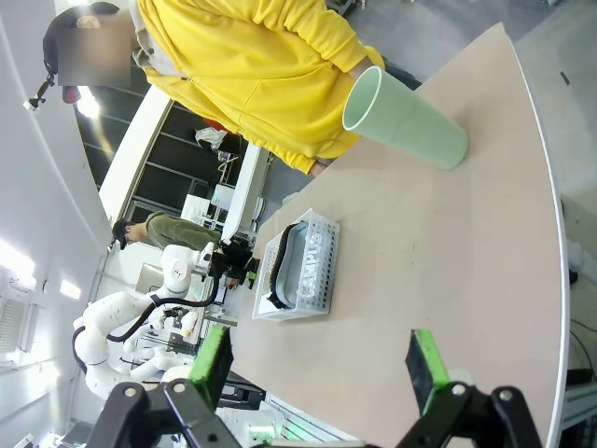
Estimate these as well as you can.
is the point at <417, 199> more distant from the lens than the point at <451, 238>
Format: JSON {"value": true}
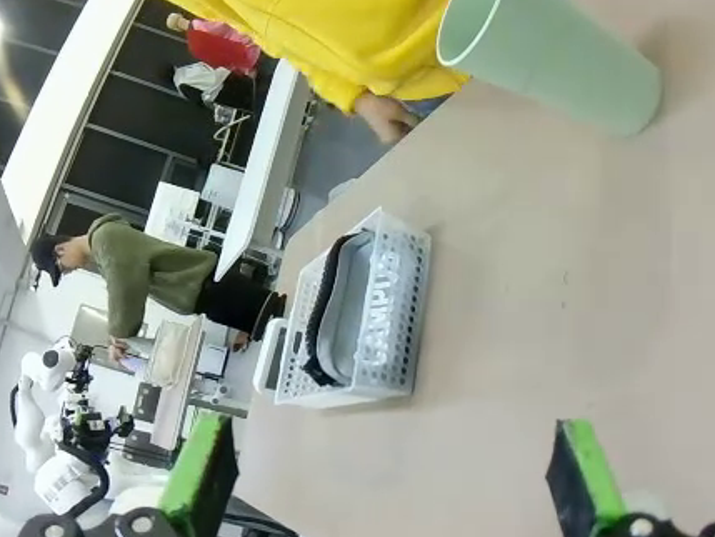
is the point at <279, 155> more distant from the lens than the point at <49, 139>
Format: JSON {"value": false}
